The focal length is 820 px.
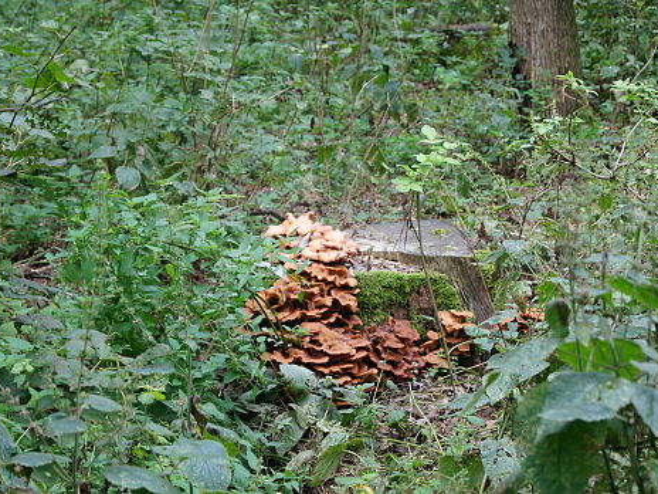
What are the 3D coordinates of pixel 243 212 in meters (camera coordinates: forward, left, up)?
(5.78, 0.60, 0.24)

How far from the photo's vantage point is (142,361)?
2193mm

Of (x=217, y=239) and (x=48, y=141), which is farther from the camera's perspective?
(x=48, y=141)

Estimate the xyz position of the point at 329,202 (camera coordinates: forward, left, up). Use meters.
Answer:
(6.23, -0.01, 0.34)

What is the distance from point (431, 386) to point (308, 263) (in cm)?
90

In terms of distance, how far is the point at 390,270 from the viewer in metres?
4.77

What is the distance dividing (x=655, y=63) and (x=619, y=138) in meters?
3.23

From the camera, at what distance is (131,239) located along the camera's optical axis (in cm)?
349

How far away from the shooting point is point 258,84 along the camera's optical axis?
6.98m

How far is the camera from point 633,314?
2.40 m

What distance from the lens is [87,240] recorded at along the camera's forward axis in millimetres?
3459

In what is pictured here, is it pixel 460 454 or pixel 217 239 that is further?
pixel 217 239

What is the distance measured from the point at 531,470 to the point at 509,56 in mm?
7256

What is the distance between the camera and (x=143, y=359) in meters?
2.31

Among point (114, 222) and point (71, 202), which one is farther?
point (71, 202)

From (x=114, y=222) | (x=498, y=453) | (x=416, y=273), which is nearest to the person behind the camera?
(x=498, y=453)

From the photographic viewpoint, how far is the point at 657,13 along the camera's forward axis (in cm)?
892

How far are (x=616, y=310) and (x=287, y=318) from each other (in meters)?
2.23

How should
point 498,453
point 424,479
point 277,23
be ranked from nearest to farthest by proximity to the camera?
point 498,453 < point 424,479 < point 277,23

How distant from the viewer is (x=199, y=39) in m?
6.53

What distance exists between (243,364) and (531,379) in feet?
4.93

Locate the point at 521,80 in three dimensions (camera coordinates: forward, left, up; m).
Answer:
(8.08, -1.90, 1.64)

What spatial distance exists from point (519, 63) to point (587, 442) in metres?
7.32
